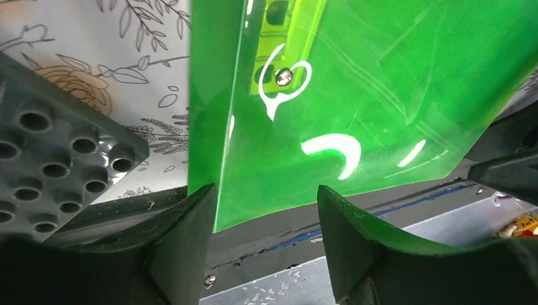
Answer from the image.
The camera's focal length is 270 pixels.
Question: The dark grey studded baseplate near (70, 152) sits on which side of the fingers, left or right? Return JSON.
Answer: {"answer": "left"}

